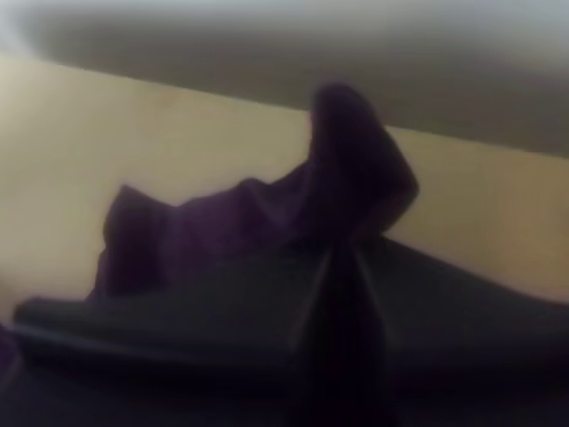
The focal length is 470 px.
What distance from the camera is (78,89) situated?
360mm

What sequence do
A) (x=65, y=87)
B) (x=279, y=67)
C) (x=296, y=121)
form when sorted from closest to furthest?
(x=296, y=121) → (x=65, y=87) → (x=279, y=67)

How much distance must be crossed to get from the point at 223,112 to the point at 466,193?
17.0cm

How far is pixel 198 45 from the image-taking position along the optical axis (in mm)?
597

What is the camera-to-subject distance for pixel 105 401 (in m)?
0.04

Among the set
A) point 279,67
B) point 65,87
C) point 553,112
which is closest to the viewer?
point 65,87

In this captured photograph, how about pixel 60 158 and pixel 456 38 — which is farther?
pixel 456 38

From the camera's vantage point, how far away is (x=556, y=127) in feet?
1.53

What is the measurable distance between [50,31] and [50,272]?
64.8 centimetres

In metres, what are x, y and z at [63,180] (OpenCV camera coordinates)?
(-0.164, -0.017, 0.319)

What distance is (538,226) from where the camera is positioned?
9.29 inches

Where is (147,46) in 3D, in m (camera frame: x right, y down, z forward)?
(-0.212, -0.239, 0.649)

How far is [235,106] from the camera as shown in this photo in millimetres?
316

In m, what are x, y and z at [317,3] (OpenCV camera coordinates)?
(0.031, -0.218, 0.451)

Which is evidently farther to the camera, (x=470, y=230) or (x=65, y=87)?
(x=65, y=87)

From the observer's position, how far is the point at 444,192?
258 millimetres

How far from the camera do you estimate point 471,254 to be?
24.0cm

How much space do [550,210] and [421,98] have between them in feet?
1.01

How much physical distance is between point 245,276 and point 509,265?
20.6 centimetres

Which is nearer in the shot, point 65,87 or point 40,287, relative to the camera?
point 40,287

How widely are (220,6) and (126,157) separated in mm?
285

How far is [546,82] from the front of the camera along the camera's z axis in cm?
41.5

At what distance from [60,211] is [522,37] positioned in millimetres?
429
